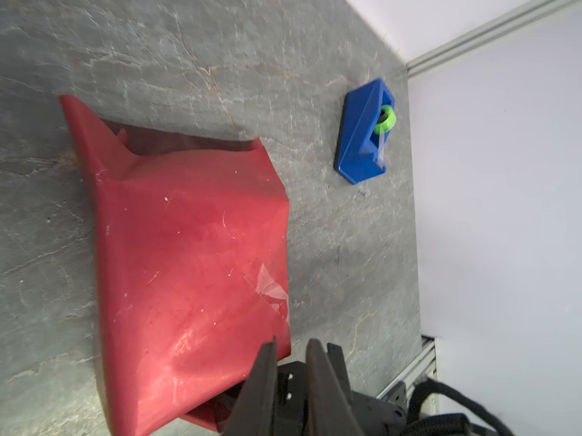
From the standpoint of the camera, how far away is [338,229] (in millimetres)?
418

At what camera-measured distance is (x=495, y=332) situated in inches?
24.06

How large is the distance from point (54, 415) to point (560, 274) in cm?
82.0

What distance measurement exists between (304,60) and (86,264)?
37.0 centimetres

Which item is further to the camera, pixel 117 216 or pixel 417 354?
pixel 417 354

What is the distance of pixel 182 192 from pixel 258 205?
60mm

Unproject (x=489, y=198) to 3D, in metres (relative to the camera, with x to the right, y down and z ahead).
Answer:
(0.474, -0.043, 0.608)

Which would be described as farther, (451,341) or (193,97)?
(451,341)

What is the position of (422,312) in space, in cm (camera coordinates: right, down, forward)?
(36.4, 24.6, 70.7)

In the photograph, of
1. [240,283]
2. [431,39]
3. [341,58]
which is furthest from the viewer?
[431,39]

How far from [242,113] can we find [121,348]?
0.805 ft

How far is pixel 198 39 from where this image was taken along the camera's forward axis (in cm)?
26.1

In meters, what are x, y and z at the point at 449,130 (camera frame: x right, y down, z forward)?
(0.413, -0.215, 0.659)

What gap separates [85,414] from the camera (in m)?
0.18

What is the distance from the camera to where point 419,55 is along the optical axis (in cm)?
68.9

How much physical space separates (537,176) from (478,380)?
47.9 centimetres

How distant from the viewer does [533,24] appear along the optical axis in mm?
558

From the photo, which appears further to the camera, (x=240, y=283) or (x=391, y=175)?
(x=391, y=175)

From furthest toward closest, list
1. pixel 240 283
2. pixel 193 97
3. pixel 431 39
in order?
pixel 431 39 → pixel 193 97 → pixel 240 283

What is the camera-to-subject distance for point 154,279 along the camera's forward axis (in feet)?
0.49

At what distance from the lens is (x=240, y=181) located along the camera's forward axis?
0.20m

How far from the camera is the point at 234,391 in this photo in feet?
0.67

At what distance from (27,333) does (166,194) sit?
0.13 metres
